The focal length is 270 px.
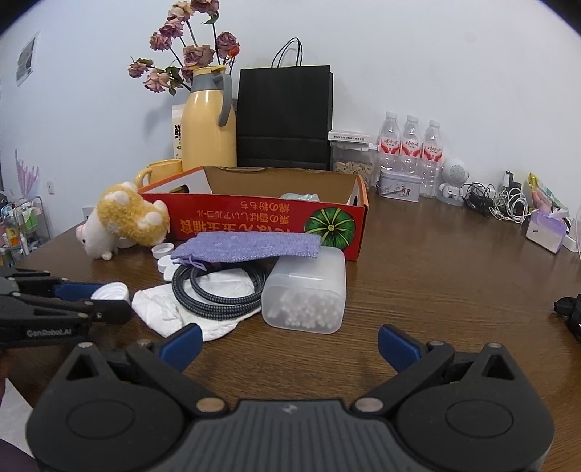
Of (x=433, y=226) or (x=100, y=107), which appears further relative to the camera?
(x=100, y=107)

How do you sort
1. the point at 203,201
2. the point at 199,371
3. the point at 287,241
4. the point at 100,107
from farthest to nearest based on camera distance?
the point at 100,107 > the point at 203,201 > the point at 287,241 > the point at 199,371

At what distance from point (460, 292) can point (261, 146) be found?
59.7 centimetres

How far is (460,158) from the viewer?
2.108 ft

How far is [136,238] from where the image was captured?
11.66 inches

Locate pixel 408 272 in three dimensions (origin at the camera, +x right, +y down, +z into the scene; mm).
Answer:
(142, 13, 307)

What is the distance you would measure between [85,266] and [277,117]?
56.7 centimetres

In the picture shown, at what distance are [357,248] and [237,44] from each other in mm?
551

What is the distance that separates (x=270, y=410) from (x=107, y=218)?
313mm

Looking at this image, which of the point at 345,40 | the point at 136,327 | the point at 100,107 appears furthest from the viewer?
the point at 100,107

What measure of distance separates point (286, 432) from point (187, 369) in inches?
6.02

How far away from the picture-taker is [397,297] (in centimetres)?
26.1

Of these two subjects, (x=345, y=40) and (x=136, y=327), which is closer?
(x=136, y=327)

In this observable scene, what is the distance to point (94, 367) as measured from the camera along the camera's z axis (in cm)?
6.3

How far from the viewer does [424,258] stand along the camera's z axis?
342mm

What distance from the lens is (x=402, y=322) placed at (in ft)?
0.746

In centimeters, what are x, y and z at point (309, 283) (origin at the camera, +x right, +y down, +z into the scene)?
(1.3, 1.6, 20.3)

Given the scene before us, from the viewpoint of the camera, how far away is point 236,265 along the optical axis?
0.881 feet

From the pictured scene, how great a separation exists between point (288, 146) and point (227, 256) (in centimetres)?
51.3

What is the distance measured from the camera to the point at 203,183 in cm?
53.0

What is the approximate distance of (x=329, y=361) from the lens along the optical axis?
0.621ft

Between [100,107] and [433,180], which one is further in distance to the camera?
[100,107]

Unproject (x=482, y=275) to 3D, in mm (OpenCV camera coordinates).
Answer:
(264, 18, 307)
